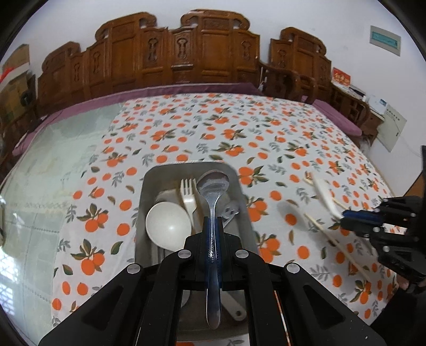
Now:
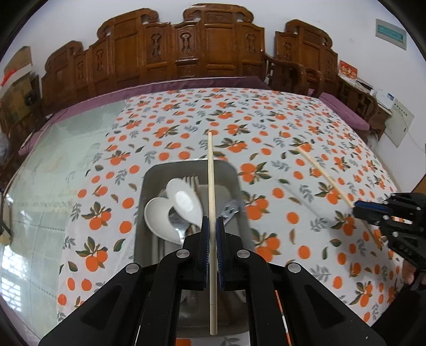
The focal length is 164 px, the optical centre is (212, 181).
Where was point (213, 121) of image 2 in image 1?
[210, 126]
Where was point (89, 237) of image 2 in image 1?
[85, 240]
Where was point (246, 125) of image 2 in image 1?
[242, 130]
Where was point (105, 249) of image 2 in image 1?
[102, 252]
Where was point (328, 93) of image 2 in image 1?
[321, 99]
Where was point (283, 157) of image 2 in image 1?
[280, 161]
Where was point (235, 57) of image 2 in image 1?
[230, 64]
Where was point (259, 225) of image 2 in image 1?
[258, 226]
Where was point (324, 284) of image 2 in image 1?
[323, 283]
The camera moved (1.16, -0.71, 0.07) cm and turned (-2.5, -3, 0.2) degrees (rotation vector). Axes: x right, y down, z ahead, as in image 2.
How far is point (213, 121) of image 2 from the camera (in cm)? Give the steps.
Match in image 1: (210, 126)
Lens distortion: small
With the camera's turn undone = (210, 126) rotated by (2.5, 3, -0.2) degrees = (218, 118)
Shift in x = 218 - 213 = 5 px, too small to triangulate
Depth ≈ 39.0 cm
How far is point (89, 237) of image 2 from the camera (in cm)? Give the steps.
Match in image 1: (85, 240)
Lens distortion: too large to triangulate
Depth ≈ 19.2 cm
